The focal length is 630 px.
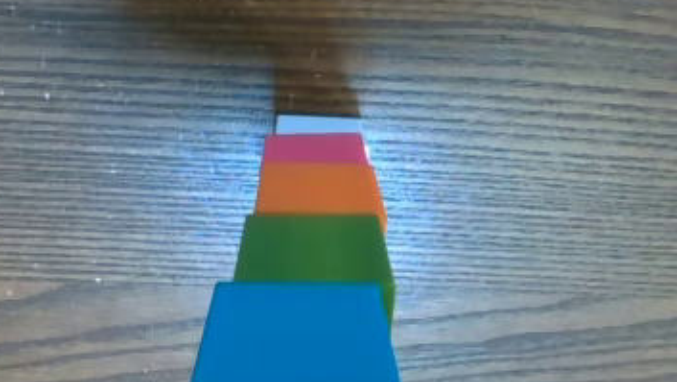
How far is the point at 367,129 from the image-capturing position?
195 millimetres

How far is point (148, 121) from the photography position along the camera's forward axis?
19.0cm

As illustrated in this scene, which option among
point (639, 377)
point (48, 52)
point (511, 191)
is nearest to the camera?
point (48, 52)

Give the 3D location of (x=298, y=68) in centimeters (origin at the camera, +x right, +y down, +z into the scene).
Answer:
(-1.2, -3.6, 18.7)

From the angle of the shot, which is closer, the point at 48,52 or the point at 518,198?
the point at 48,52

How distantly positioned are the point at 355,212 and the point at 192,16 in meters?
0.09

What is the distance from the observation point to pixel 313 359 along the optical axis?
82 mm

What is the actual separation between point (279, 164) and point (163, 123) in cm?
6.4

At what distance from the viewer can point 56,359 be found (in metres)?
0.22

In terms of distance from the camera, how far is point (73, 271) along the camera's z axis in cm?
20.8

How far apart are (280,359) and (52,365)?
177mm

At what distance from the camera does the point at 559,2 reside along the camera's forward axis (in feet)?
0.61

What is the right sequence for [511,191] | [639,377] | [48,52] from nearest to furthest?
[48,52], [511,191], [639,377]

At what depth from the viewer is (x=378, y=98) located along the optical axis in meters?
0.19

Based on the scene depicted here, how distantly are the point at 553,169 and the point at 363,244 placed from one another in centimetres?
11.3

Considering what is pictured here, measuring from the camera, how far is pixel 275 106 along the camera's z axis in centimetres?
19.1

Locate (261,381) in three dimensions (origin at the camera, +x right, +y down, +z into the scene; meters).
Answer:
(-0.010, 0.024, 0.077)

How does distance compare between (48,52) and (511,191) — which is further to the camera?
(511,191)

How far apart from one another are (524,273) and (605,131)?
5.3cm

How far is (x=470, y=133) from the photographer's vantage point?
198 mm

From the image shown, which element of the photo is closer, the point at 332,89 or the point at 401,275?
the point at 332,89

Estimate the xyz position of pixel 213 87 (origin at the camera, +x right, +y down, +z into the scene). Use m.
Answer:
(-0.037, -0.031, 0.187)

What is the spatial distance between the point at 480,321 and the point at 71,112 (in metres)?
0.15
